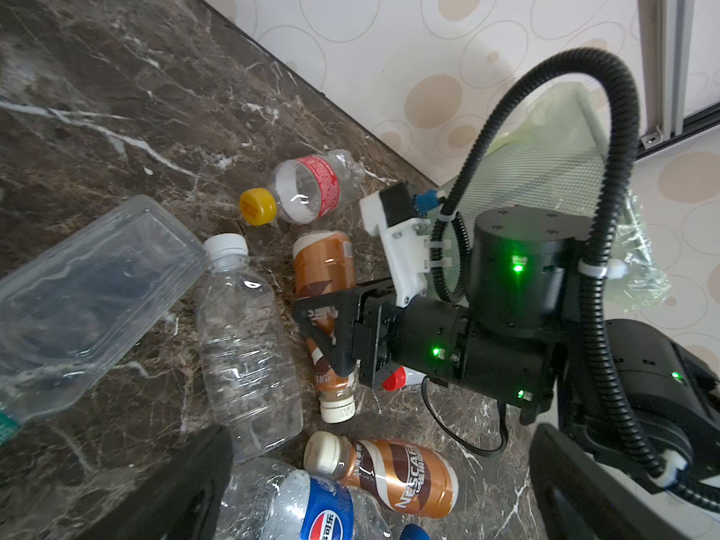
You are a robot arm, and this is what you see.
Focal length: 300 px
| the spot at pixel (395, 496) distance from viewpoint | 27.0 centimeters |
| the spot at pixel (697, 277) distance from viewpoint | 55.8 centimeters |
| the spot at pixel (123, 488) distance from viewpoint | 18.8 centimeters |
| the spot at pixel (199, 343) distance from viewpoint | 24.1 centimeters |
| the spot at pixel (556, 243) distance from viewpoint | 14.5 centimeters |
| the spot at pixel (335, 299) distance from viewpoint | 22.7 centimeters |
